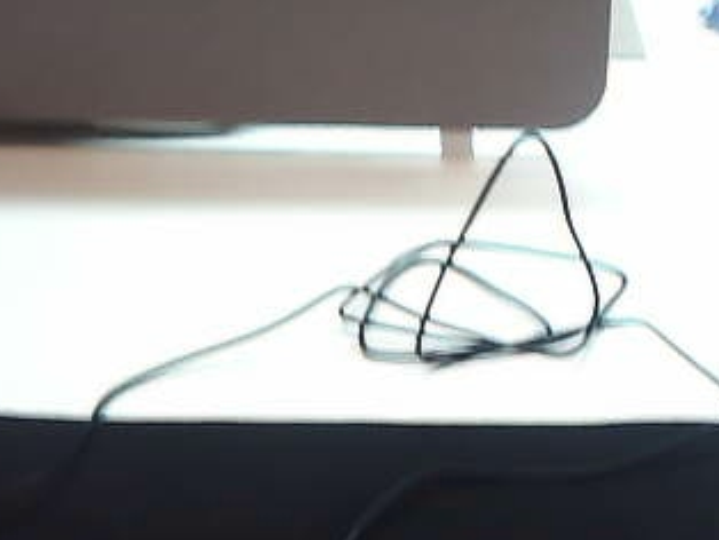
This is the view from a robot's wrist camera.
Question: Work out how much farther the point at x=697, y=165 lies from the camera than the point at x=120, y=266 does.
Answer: 10.2cm

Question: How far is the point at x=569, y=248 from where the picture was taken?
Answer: 57.9cm

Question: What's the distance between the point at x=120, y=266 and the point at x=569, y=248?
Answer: 24.6cm

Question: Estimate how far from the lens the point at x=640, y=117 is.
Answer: 78.8cm

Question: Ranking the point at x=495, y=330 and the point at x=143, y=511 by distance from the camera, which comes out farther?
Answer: the point at x=495, y=330

